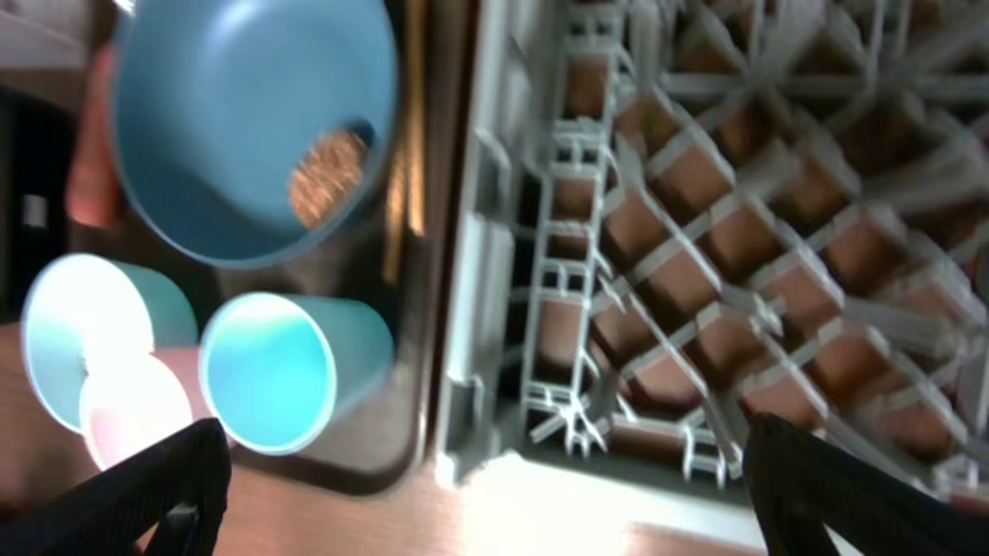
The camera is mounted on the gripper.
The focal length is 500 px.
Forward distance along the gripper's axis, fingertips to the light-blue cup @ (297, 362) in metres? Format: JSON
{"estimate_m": 0.180}
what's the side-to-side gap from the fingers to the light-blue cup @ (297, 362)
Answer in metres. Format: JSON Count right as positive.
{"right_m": -0.117}
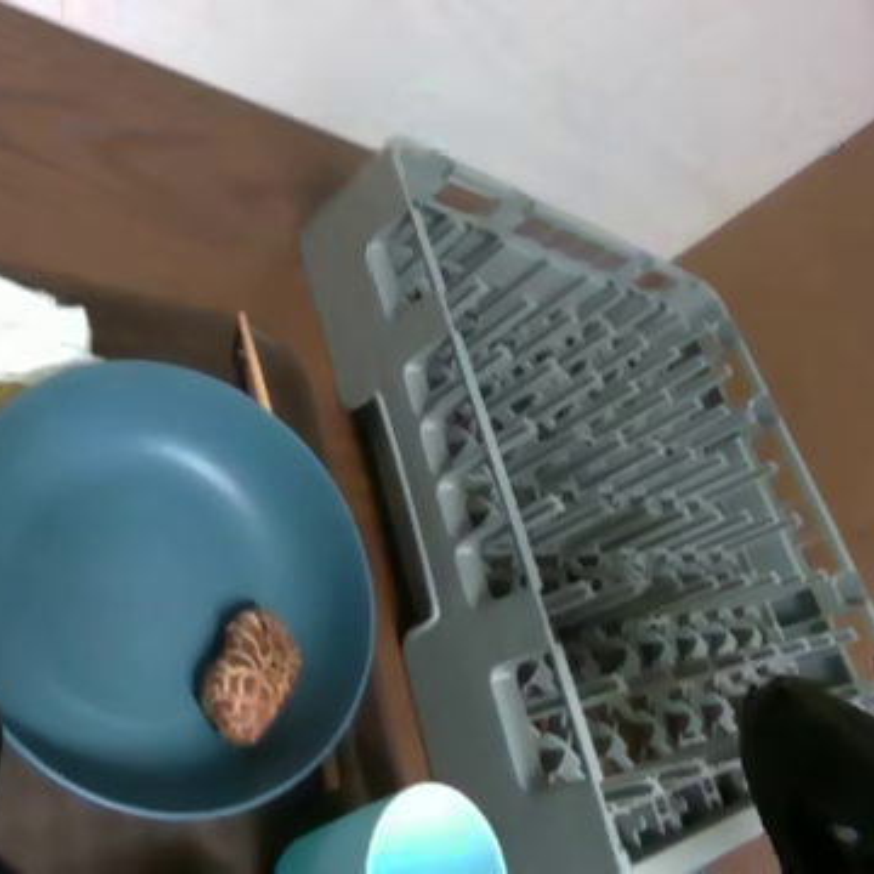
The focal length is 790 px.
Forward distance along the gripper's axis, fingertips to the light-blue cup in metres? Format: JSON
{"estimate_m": 0.158}
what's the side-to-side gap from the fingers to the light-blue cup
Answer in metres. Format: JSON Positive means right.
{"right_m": 0.020}
